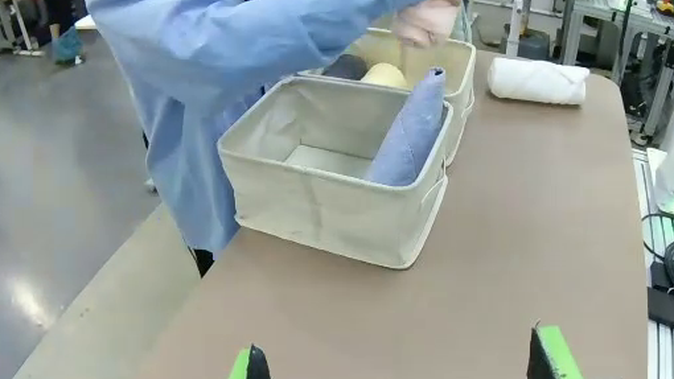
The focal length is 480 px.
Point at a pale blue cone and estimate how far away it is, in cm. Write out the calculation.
Pixel: (410, 128)
Edge pixels: (395, 120), (435, 140)
Size in the image = sqrt((435 - 395)^2 + (140 - 120)^2) = 45 px
Actual size ≈ 6.0 cm
Distance = focal length * actual size / size in the image = 480 * 6.0 / 45 = 64.0 cm
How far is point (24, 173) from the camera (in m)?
2.373
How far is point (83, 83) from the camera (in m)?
3.127
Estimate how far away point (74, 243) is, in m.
1.938
